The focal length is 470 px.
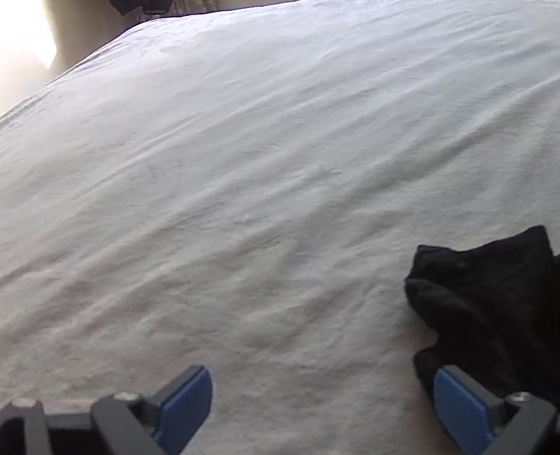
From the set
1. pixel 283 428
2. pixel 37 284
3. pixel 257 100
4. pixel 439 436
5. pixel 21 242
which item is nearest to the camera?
pixel 439 436

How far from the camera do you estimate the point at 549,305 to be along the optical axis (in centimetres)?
18.4

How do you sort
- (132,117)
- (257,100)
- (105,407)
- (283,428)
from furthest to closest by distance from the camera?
1. (132,117)
2. (257,100)
3. (283,428)
4. (105,407)

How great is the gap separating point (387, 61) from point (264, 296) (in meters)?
0.429

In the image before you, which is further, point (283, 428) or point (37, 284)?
point (37, 284)

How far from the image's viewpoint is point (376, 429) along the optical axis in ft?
0.588

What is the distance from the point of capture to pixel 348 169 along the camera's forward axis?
358 mm

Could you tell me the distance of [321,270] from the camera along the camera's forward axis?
270 millimetres

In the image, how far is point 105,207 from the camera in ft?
1.333

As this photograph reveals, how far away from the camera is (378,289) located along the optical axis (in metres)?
0.246

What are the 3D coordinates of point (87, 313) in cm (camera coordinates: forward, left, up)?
(28.8, 12.8, -5.5)

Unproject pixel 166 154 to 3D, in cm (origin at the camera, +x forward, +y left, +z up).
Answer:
(47.0, 11.7, 7.6)

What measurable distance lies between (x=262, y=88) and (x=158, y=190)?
0.240 m

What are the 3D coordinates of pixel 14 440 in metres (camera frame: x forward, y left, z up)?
(0.080, 0.057, -0.043)

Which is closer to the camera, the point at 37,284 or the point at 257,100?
the point at 37,284

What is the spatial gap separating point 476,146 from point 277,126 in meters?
0.197

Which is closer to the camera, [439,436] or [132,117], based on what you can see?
[439,436]

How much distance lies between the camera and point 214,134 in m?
0.480

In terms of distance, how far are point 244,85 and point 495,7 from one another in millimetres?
547

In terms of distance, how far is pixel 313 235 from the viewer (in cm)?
29.8

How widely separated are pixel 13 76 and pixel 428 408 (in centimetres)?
196.9

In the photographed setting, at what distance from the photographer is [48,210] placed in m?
0.439

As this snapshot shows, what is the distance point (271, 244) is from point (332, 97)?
0.843 ft
